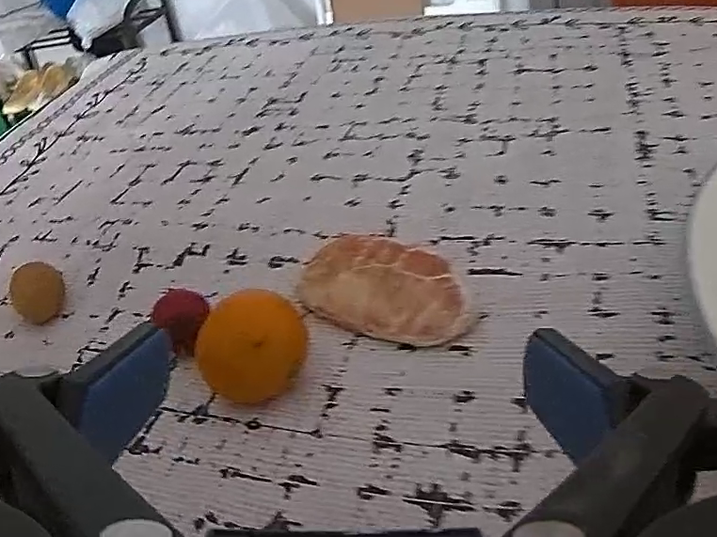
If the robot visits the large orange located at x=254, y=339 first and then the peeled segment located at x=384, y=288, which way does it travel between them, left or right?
right
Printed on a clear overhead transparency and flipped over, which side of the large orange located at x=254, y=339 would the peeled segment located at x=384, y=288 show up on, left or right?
left
